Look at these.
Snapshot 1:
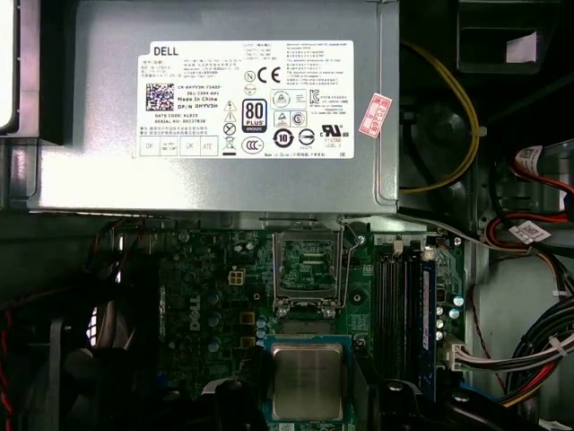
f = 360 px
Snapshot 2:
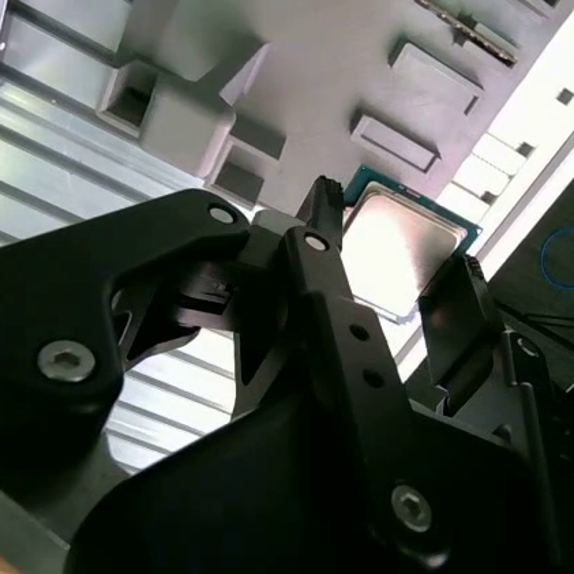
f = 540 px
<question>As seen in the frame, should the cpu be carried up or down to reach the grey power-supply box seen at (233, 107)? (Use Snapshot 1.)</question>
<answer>Up.</answer>
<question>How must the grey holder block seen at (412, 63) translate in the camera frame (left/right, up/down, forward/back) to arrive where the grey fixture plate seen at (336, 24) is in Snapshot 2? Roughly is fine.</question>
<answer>44 millimeters to the left; 22 millimeters up; 2 millimeters back.</answer>
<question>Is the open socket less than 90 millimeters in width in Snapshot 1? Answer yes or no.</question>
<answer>Yes.</answer>
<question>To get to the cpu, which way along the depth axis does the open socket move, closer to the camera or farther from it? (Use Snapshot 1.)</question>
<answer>Closer.</answer>
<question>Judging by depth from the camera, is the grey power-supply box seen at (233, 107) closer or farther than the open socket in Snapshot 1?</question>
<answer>Closer.</answer>
